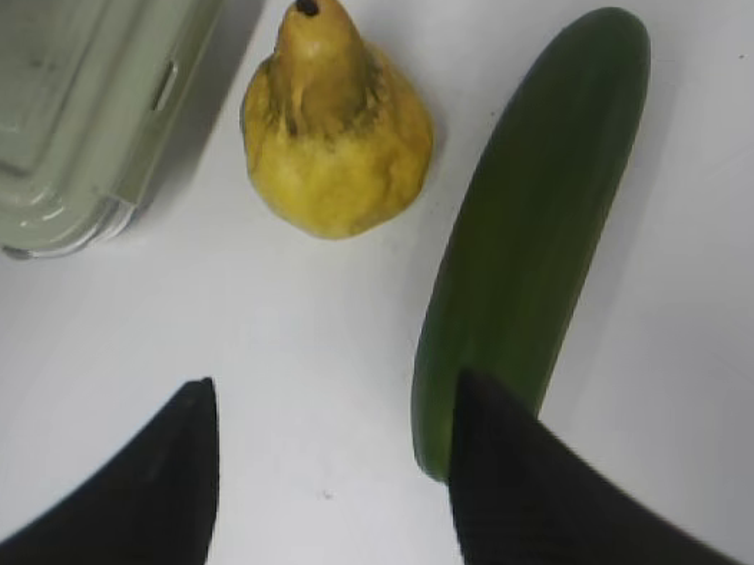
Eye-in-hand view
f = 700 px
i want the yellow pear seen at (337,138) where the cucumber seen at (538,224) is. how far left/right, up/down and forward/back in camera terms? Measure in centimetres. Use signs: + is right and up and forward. [6.7, -2.7, 0.9]
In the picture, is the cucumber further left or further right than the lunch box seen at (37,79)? right
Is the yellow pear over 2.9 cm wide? Yes
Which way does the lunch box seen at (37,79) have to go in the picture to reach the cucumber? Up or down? down
